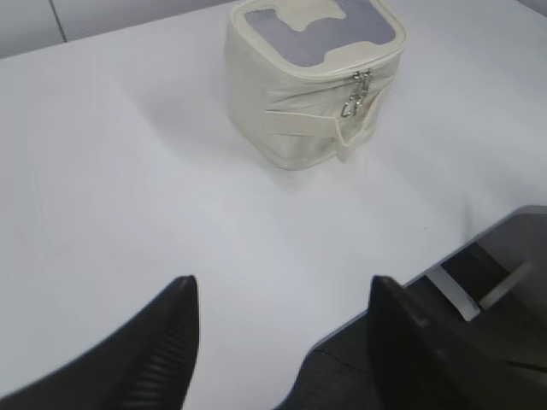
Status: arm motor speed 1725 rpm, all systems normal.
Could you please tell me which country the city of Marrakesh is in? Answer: Morocco
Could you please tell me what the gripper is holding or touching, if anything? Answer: The gripper doesn't appear to be holding or touching anything.
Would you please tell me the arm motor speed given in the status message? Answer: The arm motor speed is 1725 rpm.
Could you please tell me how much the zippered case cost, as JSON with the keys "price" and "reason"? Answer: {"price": null, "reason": "The price can't be told from the photo."}
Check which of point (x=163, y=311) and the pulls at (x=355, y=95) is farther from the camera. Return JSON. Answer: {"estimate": "pulls at (x=355, y=95)"}
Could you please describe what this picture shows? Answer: A cream and grey zippered case sits on a white surface, with dark gripper fingers blurred in the foreground and a dark object at the lower right.
